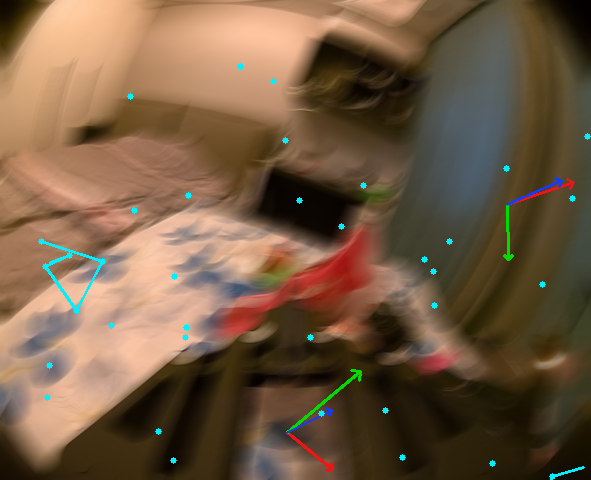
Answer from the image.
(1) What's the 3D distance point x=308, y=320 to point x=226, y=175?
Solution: Approx. 1730 mm
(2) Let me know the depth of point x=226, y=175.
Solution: Approx. 1660 mm
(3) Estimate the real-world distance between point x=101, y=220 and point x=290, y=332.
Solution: Approx. 774 mm
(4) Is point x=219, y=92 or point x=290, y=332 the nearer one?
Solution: Point x=290, y=332
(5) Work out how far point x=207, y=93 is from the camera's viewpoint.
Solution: Approx. 1720 mm
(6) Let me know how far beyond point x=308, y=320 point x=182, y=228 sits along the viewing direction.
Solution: Approx. 407 mm
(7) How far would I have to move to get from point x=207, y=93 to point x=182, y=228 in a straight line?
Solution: Approx. 1884 mm
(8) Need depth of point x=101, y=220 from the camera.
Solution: Approx. 532 mm
